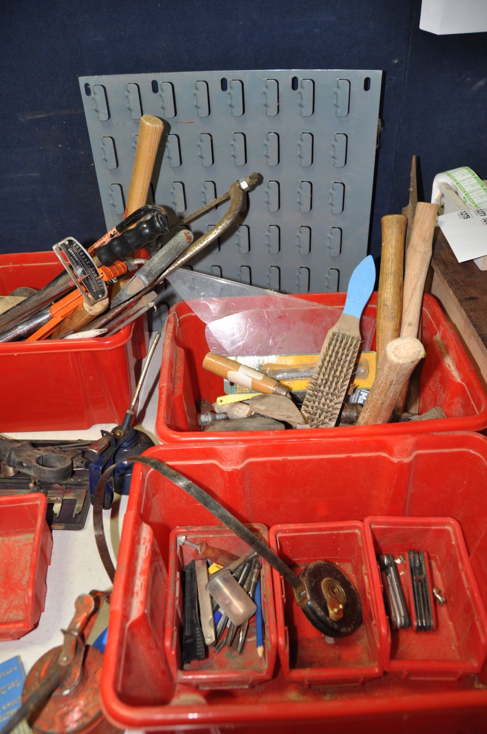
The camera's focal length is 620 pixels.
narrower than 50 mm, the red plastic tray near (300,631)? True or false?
False

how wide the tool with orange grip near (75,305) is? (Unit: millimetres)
39

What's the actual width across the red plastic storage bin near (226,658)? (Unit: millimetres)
106

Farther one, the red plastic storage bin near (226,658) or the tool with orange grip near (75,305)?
tool with orange grip

